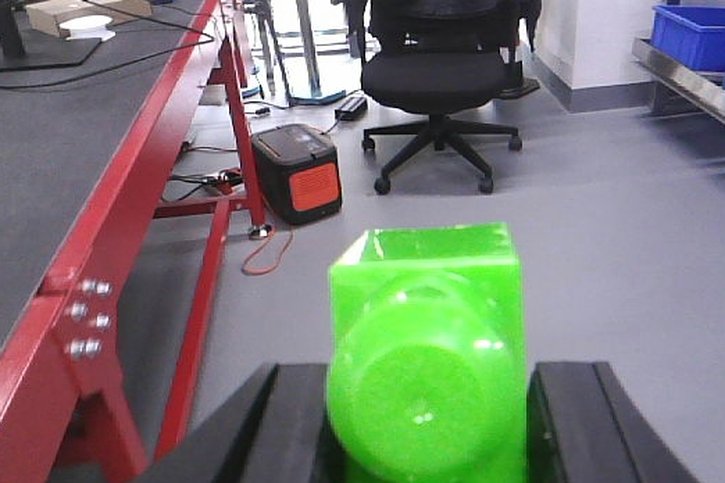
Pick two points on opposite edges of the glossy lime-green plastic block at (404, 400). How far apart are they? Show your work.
Actual span ≈ 2.7 cm
Opposite edges: (328, 402), (525, 398)
Span in the image = √((525 − 328)² + (402 − 398)²) = 197 px
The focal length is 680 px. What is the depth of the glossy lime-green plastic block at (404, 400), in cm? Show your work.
Distance = focal length × actual span ÷ span in the image = 680 × 2.7 ÷ 197 = 9.3 cm
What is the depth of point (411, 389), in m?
0.09
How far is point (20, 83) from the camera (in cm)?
131.7
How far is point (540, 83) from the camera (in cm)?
336.3
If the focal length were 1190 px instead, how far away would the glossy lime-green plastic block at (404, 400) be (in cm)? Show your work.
Distance = focal length × actual span ÷ span in the image = 1190 × 2.7 ÷ 197 = 16.3 cm
